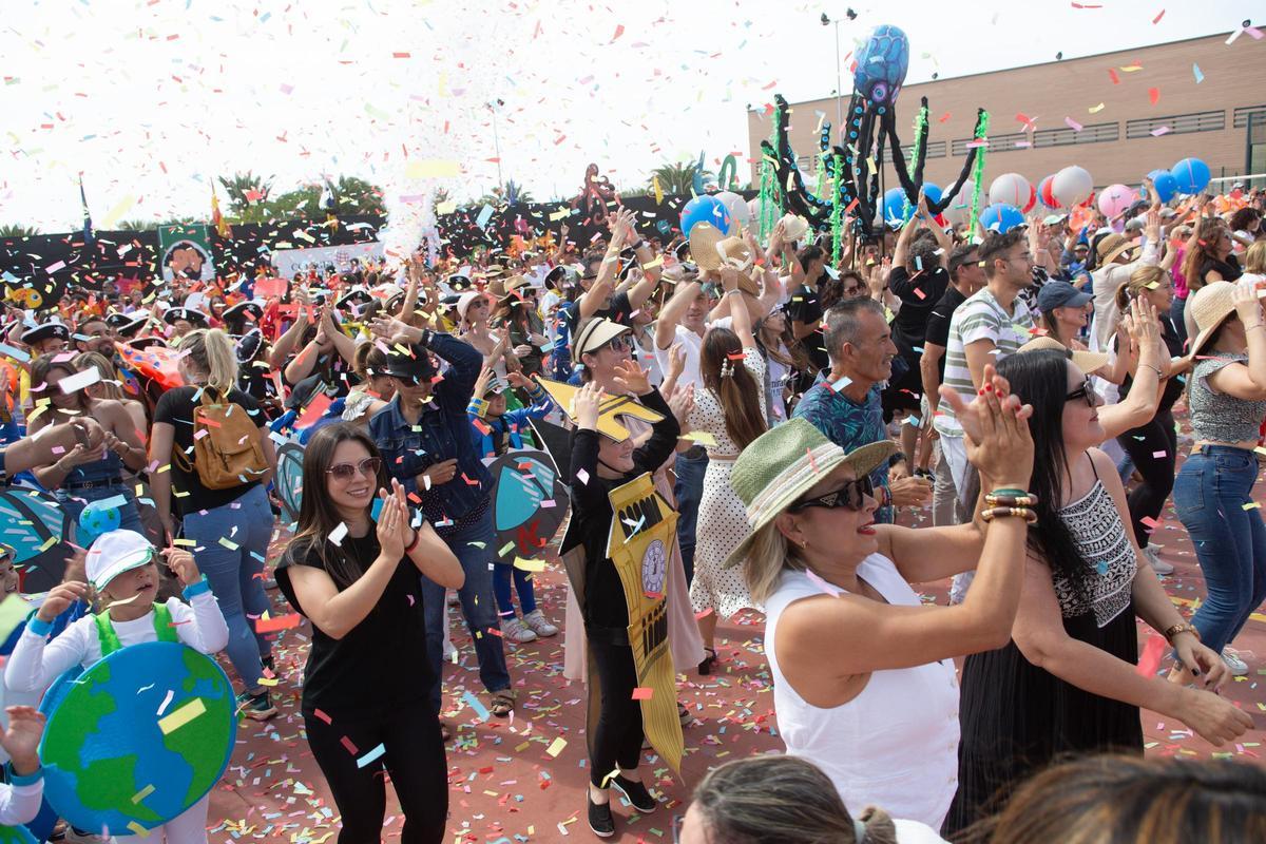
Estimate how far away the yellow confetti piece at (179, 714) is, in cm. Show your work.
Opposite edges: (160, 729), (203, 703)
Actual size ≈ 18.3 cm
Apparent size = √((203 - 160)² + (729 - 703)²) = 50 px
Focal length ≈ 900 px
Distance = focal length · actual size / apparent size = 900 · 18.3 / 50 = 329.4 cm
